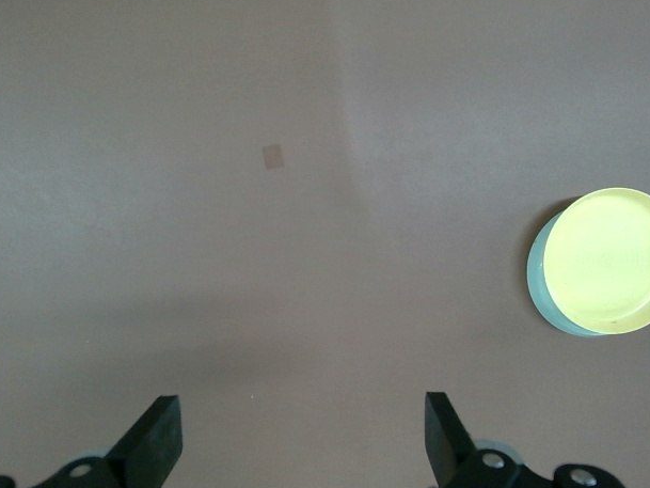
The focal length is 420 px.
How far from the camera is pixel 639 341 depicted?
1.811 ft

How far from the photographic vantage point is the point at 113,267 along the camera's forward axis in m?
0.538

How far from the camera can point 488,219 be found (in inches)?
21.25

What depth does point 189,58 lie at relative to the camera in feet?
1.719

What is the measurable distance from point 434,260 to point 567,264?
0.172 m

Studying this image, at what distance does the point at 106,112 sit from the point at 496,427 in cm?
66.1

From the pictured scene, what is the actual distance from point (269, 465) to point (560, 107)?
61.2 cm

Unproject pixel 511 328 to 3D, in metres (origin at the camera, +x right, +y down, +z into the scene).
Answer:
(0.251, 0.113, 0.548)

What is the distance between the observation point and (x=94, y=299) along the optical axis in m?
0.540

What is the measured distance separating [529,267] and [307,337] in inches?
12.05

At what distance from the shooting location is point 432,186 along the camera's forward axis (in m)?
0.536

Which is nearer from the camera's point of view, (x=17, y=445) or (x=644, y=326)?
(x=644, y=326)

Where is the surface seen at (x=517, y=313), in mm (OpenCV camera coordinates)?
(257, 93, 548)

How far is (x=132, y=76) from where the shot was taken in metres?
0.525

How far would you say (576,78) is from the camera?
530 millimetres

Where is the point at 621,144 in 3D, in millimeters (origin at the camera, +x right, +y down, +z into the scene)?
(392, -131, 536)

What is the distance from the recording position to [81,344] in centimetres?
54.3

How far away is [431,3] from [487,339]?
443mm

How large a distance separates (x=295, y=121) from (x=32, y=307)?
418 millimetres
